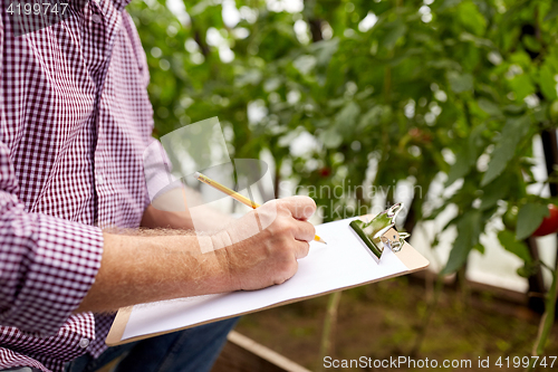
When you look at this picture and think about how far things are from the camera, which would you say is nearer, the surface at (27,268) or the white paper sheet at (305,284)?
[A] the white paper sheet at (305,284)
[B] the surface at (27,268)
B
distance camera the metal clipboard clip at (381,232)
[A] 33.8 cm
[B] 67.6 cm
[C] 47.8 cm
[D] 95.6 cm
C
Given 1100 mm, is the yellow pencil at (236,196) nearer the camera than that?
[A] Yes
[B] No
A
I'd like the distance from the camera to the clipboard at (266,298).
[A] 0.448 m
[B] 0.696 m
A
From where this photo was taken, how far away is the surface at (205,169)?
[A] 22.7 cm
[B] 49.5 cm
B
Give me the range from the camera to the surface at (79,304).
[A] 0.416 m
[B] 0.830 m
A
